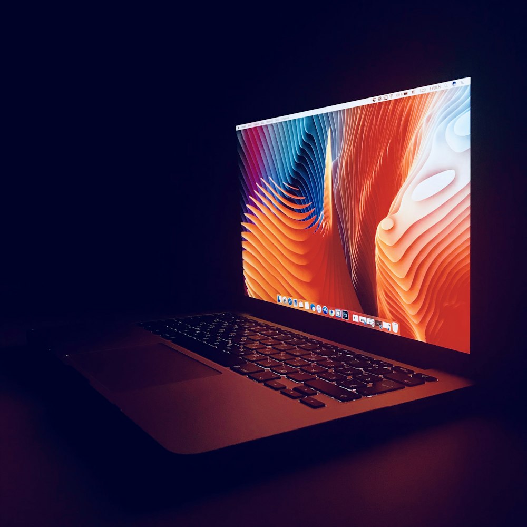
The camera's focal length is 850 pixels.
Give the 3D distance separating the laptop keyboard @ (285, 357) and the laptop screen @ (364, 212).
0.130m

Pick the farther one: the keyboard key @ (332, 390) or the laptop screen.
the laptop screen

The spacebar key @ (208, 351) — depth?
0.663m

